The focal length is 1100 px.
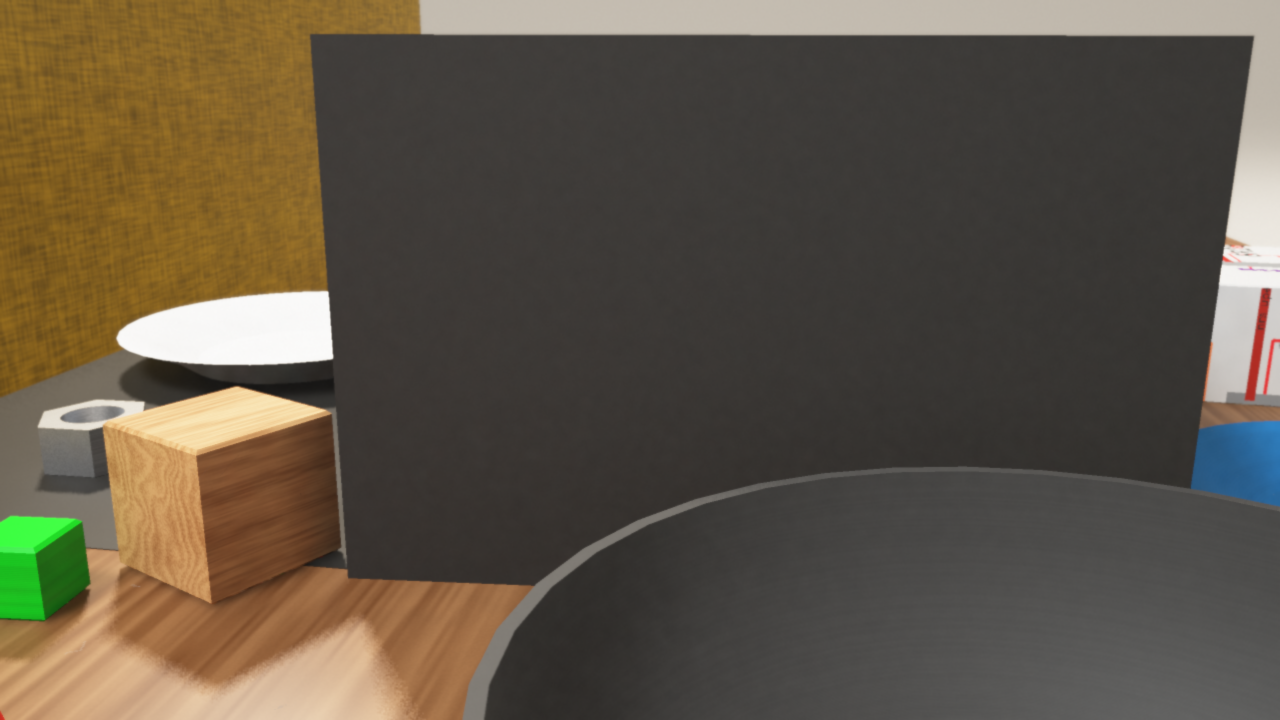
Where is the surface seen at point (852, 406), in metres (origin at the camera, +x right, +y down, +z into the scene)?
(0.064, 0.014, 0.329)

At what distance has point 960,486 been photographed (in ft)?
0.818

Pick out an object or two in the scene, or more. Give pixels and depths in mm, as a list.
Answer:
- nut (78,439): 439 mm
- plate (242,338): 656 mm

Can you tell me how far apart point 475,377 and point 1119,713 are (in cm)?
19.7

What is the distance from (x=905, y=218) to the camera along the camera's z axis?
31.4cm

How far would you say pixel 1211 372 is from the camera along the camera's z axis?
1.795 ft

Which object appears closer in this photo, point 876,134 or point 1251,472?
point 876,134

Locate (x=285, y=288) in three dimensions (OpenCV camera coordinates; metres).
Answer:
(-0.425, -0.086, 1.316)

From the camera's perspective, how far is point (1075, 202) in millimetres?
309

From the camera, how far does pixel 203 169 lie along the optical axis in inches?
44.24

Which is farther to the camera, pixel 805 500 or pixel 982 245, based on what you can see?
pixel 982 245

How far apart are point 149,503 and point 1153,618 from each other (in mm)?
287

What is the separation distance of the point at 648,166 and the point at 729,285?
1.65 inches

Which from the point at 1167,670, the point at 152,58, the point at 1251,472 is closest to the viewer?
the point at 1167,670

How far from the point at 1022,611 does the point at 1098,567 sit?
19mm

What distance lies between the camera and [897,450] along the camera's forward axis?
0.332m

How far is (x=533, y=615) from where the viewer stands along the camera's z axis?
0.185 m

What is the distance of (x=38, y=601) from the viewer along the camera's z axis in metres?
0.326
